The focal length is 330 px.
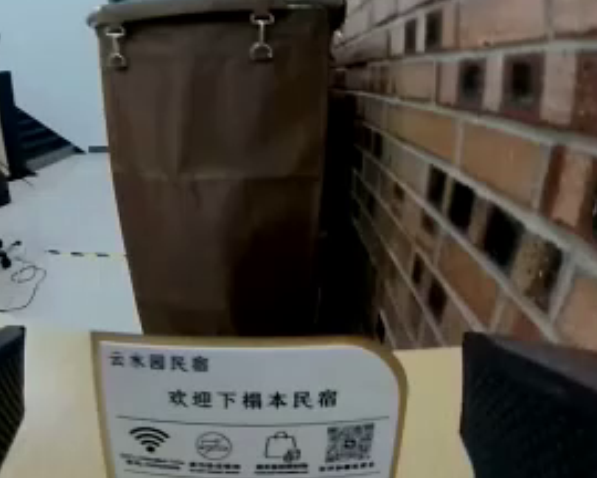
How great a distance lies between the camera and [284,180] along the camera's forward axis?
1.628 ft

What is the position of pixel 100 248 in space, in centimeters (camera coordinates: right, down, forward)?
(-118.9, 9.6, 181.3)

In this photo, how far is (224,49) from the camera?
41.0 centimetres

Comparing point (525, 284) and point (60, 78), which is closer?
point (525, 284)

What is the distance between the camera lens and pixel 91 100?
11.483ft

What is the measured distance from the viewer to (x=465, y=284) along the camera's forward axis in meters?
0.329

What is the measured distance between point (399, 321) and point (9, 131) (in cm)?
403.1

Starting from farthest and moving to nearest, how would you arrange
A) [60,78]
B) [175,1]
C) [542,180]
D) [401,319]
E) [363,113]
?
[60,78], [363,113], [401,319], [175,1], [542,180]

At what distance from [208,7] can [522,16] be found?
1.237 ft

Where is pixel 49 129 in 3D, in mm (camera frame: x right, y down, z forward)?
(-3362, -1398, 3564)

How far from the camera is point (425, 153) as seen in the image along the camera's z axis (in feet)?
1.325

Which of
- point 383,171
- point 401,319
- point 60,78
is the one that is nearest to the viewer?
point 401,319

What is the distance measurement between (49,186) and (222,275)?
3.211 meters

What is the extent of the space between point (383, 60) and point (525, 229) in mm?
405

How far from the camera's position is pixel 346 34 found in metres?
0.752

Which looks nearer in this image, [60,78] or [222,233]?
[222,233]

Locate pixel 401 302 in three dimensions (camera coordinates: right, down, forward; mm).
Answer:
(153, 95, 506)

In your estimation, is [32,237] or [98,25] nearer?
[98,25]

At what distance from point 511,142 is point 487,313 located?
5.77 inches

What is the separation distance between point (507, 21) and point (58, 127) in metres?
4.956

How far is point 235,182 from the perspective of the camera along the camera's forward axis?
488 millimetres

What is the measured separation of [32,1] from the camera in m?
2.738

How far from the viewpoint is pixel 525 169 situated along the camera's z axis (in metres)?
0.232
